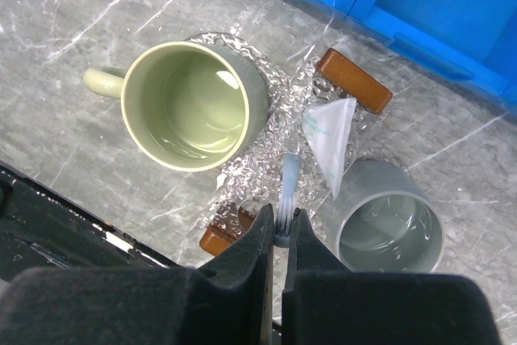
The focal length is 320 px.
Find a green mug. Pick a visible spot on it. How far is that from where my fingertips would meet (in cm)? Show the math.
Where the fingertips would meet: at (285, 213), depth ≈ 14.9 cm
Green mug: at (190, 91), depth ≈ 30.0 cm
Ahead = object depth − fingertip depth = 30.0 − 14.9 = 15.1 cm
Right of the fingertips ≈ -9.7 cm
Down from the fingertips ≈ -9.7 cm
Total distance = √(ahead² + right² + down²) = √(15.1² + (-9.7)² + (-9.7)²) = 20.4 cm
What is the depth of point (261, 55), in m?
0.298
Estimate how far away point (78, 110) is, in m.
0.310
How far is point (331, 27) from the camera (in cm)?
29.3
